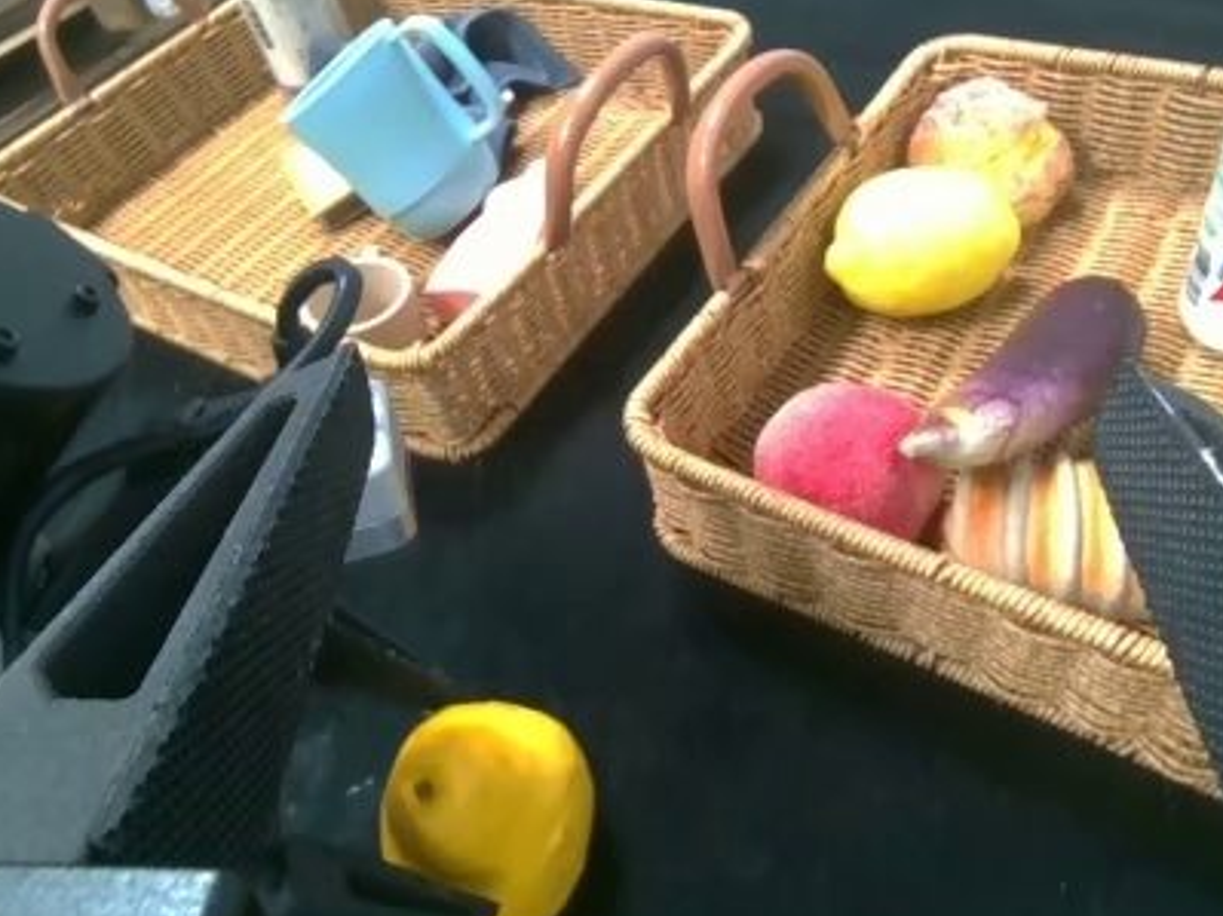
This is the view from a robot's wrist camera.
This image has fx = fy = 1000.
proximity winner the mug located at (375, 117) vs the fruit located at (927, 228)	fruit
true width of the fruit located at (927, 228) (cm)	8.1
distance the eggplant located at (1022, 399) to the fruit located at (927, 228) (cm)	12.2
